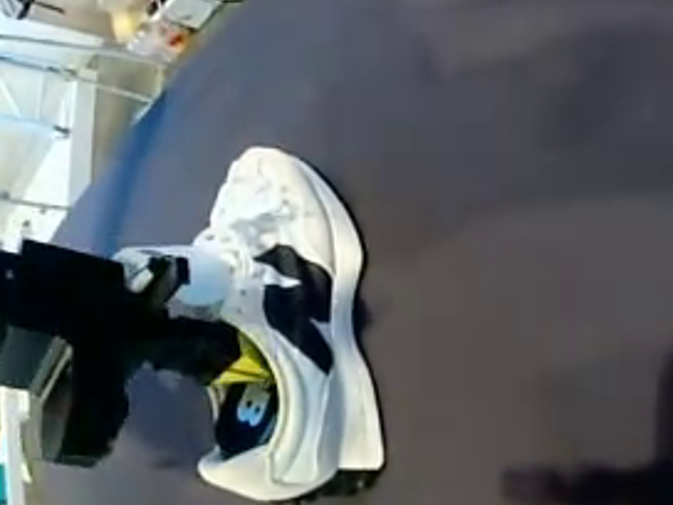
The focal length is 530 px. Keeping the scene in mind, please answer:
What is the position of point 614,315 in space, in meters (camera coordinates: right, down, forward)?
(0.159, 0.027, 0.267)

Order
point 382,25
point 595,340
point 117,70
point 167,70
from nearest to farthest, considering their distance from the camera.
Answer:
point 595,340 → point 382,25 → point 167,70 → point 117,70

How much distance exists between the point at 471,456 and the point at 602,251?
15.1 centimetres

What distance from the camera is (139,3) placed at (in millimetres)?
2292

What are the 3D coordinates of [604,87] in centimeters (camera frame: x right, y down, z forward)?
(17.2, -11.3, 29.3)

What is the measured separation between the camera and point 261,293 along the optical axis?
350 mm

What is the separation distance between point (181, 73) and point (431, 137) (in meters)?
0.442

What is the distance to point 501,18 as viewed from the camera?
0.354 meters

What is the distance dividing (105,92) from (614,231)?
11.544 feet

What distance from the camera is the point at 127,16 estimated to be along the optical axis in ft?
7.549

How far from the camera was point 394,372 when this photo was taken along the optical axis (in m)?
0.363

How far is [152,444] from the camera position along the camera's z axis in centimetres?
57.4

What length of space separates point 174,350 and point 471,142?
0.242 m

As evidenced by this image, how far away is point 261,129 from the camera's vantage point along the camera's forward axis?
526 mm

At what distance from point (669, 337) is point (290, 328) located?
0.237 meters

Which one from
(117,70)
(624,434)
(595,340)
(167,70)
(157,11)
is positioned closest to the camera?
(624,434)

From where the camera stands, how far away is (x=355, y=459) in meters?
0.343

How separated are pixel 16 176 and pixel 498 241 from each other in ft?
14.893

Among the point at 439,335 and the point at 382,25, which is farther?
the point at 382,25

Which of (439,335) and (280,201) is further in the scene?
(280,201)

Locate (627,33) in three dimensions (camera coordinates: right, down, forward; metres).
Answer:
(0.193, -0.154, 0.286)

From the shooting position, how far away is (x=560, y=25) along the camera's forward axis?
32.0cm
